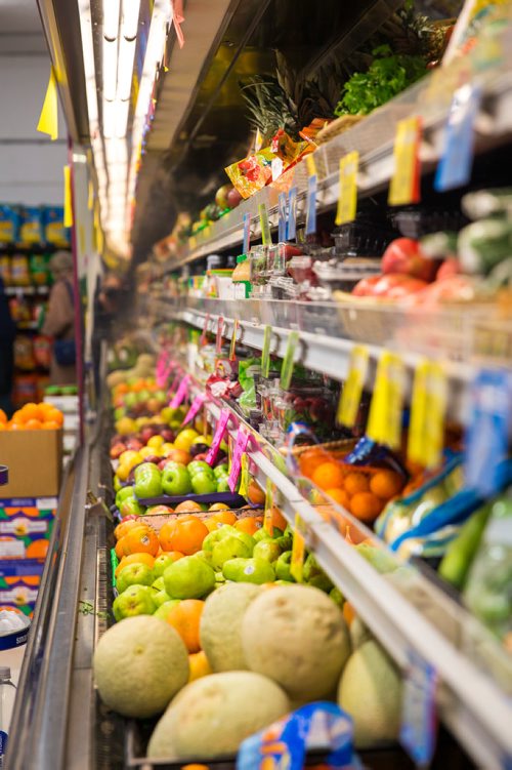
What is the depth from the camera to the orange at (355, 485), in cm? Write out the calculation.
Edge pixels: (343, 483), (369, 483)
Real size parallel to the image plane ≈ 5.6 cm
Size in pixels = 369 - 343 = 26 px
Focal length ≈ 800 px
Depth = focal length × real size / size in pixels = 800 × 5.6 / 26 = 172.3 cm
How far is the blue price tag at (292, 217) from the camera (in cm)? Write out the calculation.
Edge pixels: (292, 187), (291, 240)
Real size parallel to the image plane ≈ 12.8 cm
Size in pixels = √((292 - 291)² + (240 - 187)²) = 53 px
Depth = focal length × real size / size in pixels = 800 × 12.8 / 53 = 193.2 cm
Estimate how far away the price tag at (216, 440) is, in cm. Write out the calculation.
Edge pixels: (227, 408), (209, 465)
Real size parallel to the image plane ≈ 21.4 cm
Size in pixels = √((227 - 209)² + (465 - 408)²) = 60 px
Depth = focal length × real size / size in pixels = 800 × 21.4 / 60 = 285.3 cm
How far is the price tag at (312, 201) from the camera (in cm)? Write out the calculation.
Edge pixels: (313, 174), (310, 235)
Real size parallel to the image plane ≈ 13.2 cm
Size in pixels = √((313 - 310)² + (235 - 174)²) = 61 px
Depth = focal length × real size / size in pixels = 800 × 13.2 / 61 = 173.1 cm
